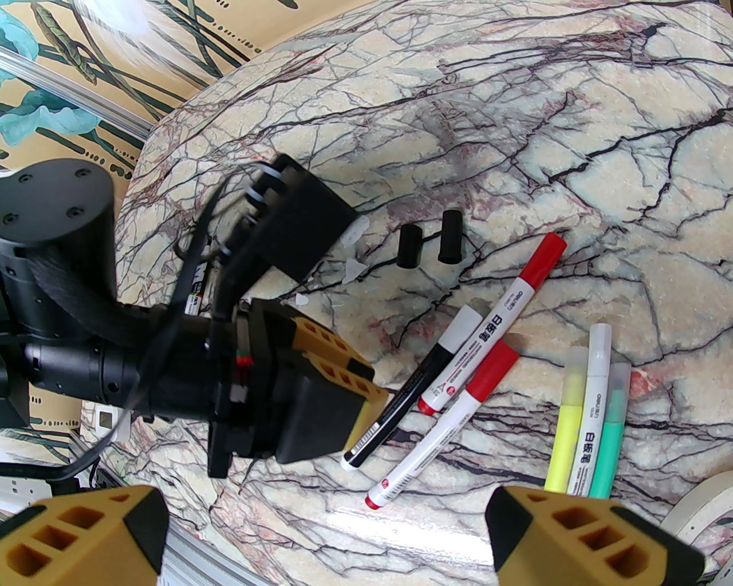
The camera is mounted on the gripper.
To hold on to the red pen cap at (500, 361) with a single half-width crop, which side should I cut away, right or left? Answer: left
Suppose the arm on whichever side of the frame is closer handles the red pen cap at (500, 361). Is that the right-side arm? Answer: yes
